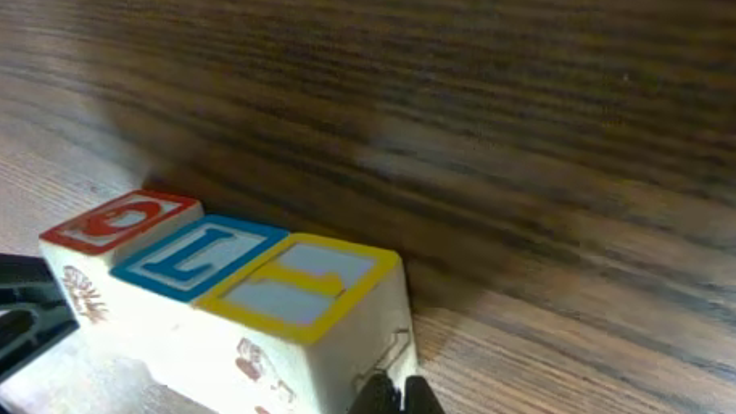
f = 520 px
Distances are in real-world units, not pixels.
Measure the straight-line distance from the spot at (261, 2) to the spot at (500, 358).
Straight line: 8.1 cm.
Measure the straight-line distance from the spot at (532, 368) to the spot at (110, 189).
Straight line: 13.6 cm.
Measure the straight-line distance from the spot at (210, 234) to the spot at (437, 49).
Straight line: 7.3 cm.
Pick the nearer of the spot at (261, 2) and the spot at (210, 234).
Going with the spot at (261, 2).
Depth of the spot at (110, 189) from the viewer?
Approximately 16.6 cm.
